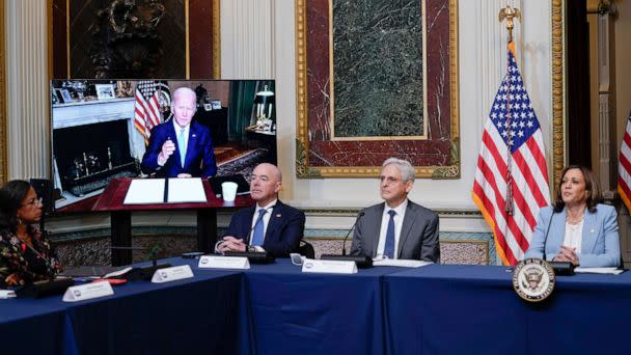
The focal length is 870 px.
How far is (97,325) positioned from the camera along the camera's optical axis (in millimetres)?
3025

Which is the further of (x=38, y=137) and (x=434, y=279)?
(x=38, y=137)

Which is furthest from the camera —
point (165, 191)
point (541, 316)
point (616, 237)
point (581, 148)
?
point (581, 148)

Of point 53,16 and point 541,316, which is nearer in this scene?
point 541,316

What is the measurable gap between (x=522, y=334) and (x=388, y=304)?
560mm

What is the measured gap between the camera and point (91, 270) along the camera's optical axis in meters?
3.82

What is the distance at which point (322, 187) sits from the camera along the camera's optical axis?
6957mm

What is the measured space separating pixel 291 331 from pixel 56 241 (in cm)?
327

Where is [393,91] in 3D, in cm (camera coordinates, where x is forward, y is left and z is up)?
(678, -61, 67)

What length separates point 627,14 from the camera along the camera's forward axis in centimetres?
934

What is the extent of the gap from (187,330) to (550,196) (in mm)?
3687

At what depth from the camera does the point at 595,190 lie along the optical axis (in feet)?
14.3

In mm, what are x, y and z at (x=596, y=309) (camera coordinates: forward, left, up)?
(3262, -1050, -495)

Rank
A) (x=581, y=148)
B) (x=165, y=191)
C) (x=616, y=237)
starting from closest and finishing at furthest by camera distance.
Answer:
(x=616, y=237)
(x=165, y=191)
(x=581, y=148)

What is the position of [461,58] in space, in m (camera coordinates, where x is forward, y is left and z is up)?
(6.64, -1.11, 0.91)

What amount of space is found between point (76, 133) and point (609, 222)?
146 inches

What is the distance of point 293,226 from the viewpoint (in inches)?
199

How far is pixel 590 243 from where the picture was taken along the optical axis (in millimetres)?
4242

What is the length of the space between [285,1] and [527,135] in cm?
224

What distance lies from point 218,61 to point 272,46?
47 cm

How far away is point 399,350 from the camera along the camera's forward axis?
3.58 m

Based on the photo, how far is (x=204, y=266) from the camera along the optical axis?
410 centimetres

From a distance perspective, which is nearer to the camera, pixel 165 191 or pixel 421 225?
pixel 421 225
